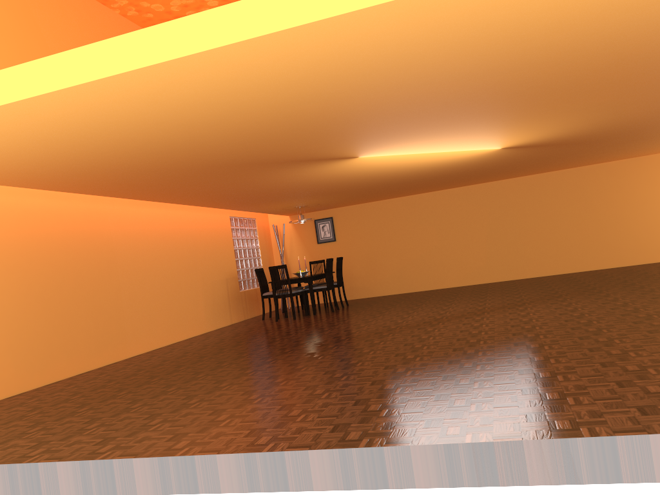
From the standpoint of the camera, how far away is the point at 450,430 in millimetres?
2323

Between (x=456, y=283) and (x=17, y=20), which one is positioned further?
(x=456, y=283)

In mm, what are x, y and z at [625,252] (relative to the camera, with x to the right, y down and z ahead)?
(4772, 88, 9230)

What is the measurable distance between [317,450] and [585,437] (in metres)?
1.02

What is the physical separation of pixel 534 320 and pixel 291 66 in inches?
130

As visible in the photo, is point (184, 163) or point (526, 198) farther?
point (526, 198)

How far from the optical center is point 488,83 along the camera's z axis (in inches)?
141

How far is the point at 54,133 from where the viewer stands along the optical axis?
3.32m

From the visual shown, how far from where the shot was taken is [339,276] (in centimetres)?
921

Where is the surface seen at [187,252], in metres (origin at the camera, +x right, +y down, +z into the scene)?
(-1.98, 0.07, 7.91)

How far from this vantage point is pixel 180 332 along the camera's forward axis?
7.45 meters

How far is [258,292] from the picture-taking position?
32.9 ft

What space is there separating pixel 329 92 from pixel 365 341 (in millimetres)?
2538

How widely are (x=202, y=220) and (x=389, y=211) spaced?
3500 mm

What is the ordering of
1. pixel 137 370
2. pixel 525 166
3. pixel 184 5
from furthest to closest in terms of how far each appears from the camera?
pixel 525 166, pixel 184 5, pixel 137 370

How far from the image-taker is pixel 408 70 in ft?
10.2

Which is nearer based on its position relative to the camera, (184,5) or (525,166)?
(184,5)

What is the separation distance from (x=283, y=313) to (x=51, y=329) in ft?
15.1

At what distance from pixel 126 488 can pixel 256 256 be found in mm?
7691

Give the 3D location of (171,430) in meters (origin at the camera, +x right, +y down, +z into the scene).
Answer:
(-0.82, 0.95, 2.96)

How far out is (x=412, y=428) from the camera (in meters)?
2.43

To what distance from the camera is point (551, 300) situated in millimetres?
6140

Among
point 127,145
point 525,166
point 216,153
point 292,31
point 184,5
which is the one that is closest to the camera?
point 292,31
